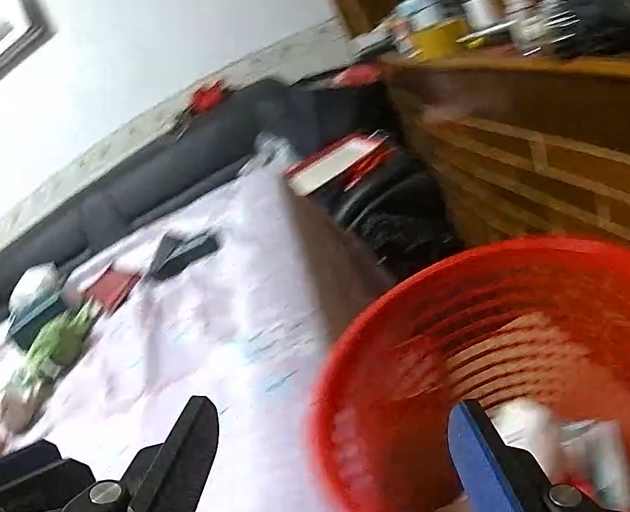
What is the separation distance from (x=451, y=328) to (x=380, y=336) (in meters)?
0.053

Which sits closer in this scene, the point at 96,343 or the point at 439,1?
the point at 96,343

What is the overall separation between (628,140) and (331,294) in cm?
36.6

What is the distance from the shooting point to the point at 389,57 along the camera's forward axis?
3.159ft

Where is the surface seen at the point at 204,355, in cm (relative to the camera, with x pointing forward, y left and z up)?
(39.4, 10.2, -9.1)

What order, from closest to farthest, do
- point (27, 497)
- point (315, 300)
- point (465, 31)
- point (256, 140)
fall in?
point (27, 497), point (315, 300), point (465, 31), point (256, 140)

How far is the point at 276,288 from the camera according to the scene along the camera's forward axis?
43.0 centimetres

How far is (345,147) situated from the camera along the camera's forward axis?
136.5cm

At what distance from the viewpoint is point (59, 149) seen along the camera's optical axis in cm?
175.6

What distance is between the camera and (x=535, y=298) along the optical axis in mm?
269

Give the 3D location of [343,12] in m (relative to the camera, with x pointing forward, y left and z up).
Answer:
(1.435, -0.095, 0.880)

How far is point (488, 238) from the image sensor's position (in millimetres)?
886

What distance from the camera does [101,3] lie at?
1.532 meters

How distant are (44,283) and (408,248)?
816 mm

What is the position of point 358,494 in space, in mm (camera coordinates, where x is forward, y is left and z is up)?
(179, -19, -107)

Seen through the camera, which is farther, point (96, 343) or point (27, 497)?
point (96, 343)

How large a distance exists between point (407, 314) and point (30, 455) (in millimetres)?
232

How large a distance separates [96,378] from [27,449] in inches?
12.27

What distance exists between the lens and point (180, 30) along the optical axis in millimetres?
1647

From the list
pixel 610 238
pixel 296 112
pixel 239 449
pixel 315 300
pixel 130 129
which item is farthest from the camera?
pixel 130 129

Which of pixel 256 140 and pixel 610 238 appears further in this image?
pixel 256 140

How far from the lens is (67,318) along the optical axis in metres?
0.552

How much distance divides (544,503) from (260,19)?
1.937 metres
